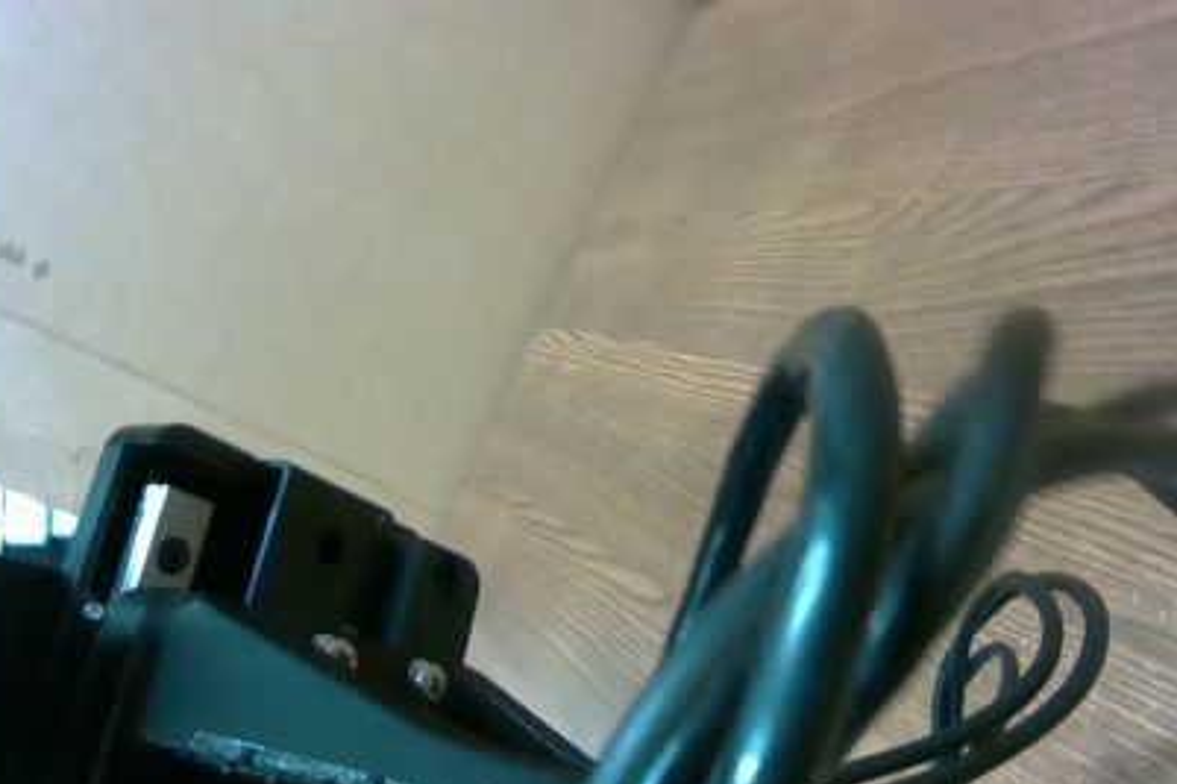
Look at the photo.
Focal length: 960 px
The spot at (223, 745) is 311 millimeters above the tabletop.
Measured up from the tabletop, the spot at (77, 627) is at 330 millimeters.
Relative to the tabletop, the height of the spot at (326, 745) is 302 millimeters.
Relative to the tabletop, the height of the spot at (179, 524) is 323 millimeters.
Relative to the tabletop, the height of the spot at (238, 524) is 314 millimeters.
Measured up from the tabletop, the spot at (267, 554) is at 309 millimeters.
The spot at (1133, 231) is 0 millimeters above the tabletop.
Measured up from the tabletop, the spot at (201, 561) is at 317 millimeters.
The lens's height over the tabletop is 340 millimeters.
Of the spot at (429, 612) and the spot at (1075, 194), the spot at (429, 612) is higher.
